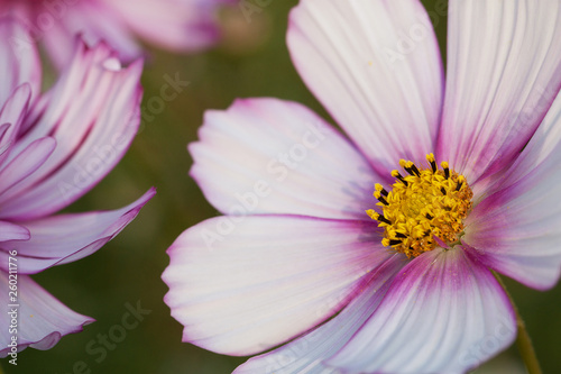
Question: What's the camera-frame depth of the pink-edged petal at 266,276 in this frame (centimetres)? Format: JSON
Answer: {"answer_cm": 16.6}

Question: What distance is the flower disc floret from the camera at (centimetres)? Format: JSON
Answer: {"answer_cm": 17.0}

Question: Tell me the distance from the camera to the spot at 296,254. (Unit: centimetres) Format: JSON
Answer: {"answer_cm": 16.9}

